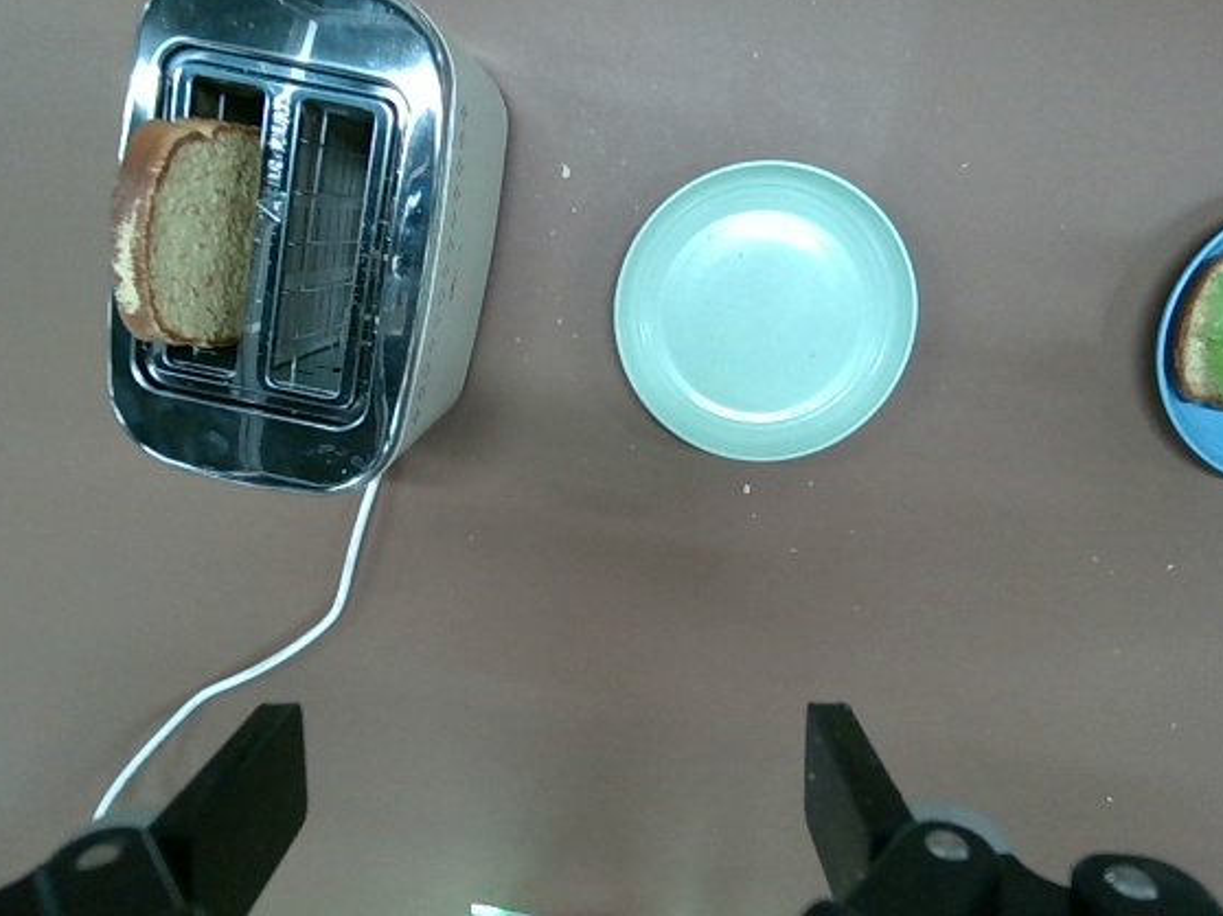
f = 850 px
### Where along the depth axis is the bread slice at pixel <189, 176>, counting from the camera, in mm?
The camera is 371 mm from the bread slice at pixel <189, 176>.

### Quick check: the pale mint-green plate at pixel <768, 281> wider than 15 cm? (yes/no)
Yes

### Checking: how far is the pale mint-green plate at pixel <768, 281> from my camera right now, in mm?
569 mm from the camera.

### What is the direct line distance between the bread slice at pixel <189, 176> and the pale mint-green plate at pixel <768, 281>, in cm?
I get 35.2 cm.

